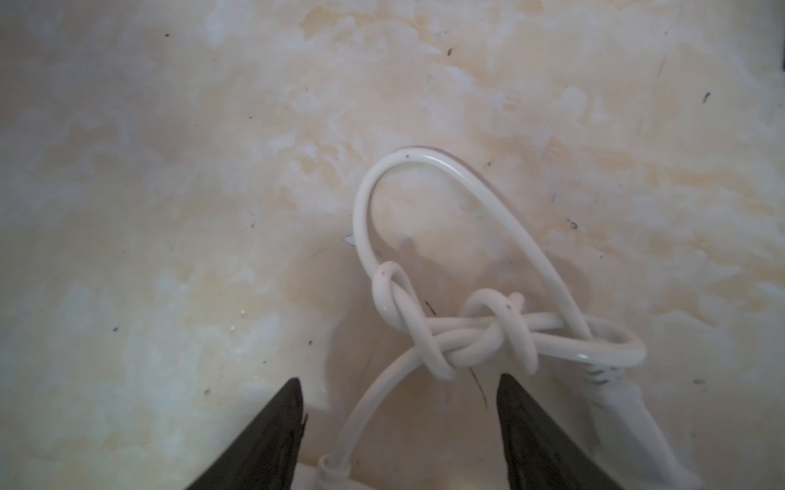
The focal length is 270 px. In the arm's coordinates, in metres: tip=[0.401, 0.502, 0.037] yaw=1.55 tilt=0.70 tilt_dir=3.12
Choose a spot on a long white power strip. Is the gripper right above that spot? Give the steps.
Long white power strip: pixel (459, 341)
Spot straight below the gripper: (394, 380)
Gap right in the picture ~ 0.022 m
Gap up in the picture ~ 0.016 m
Picture right, in the arm's axes = (cos(yaw), sin(yaw)) = (cos(1.55), sin(1.55)) = (0.021, 1.000)
Picture up, in the arm's axes = (-sin(yaw), cos(yaw)) = (-1.000, 0.021)
Move = gap right * picture right + gap up * picture up = 0.022 * (0.021, 1.000) + 0.016 * (-1.000, 0.021) = (-0.016, 0.022) m
Target = tip + move = (0.401, 0.502) + (-0.016, 0.022) = (0.385, 0.524) m
Length of the move = sqrt((-0.016)**2 + 0.022**2) = 0.027 m
Lined up (within 0.02 m)? 0.027 >= 0.02, so no
